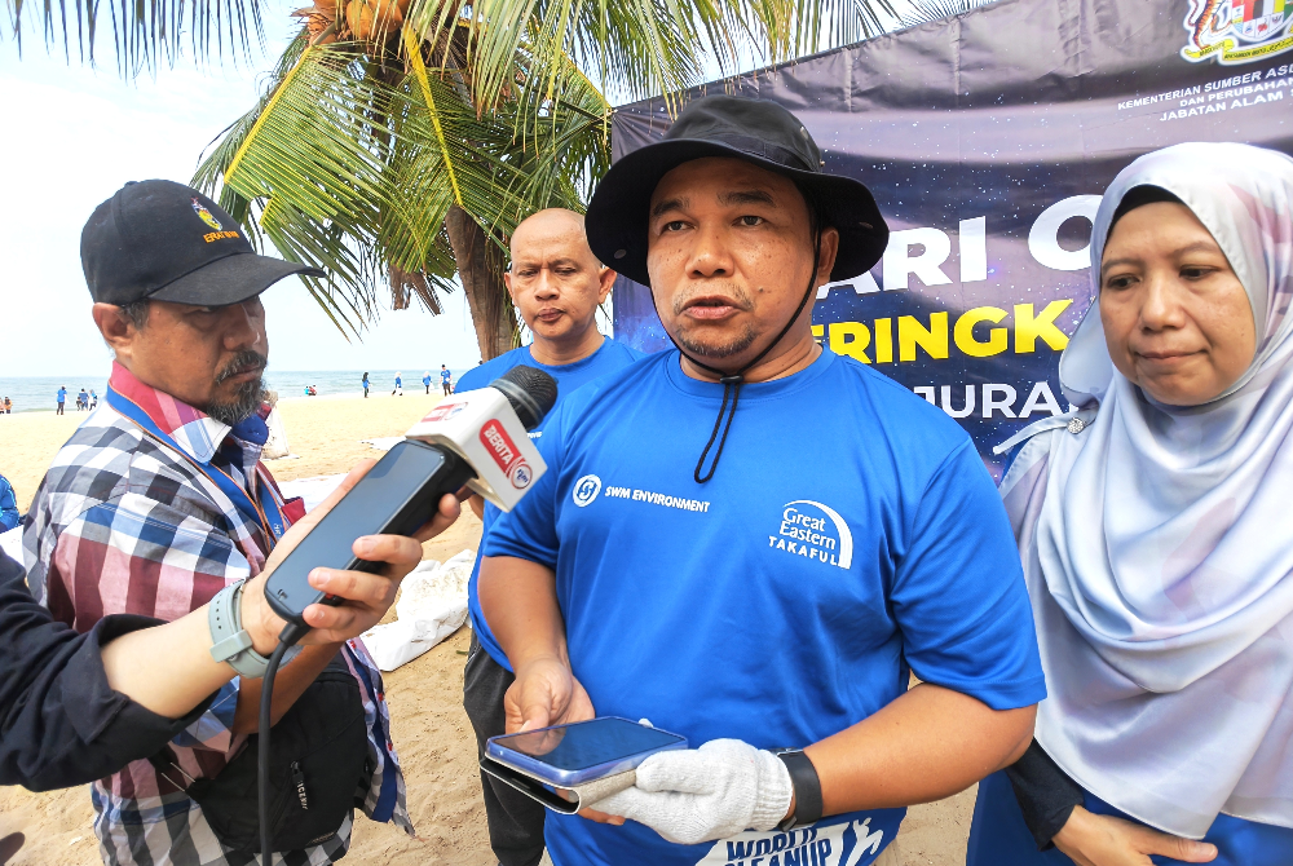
approx. length of the handheld microphone ... 27.4 cm.
closest to lens, the handheld microphone or the lanyard ... The handheld microphone.
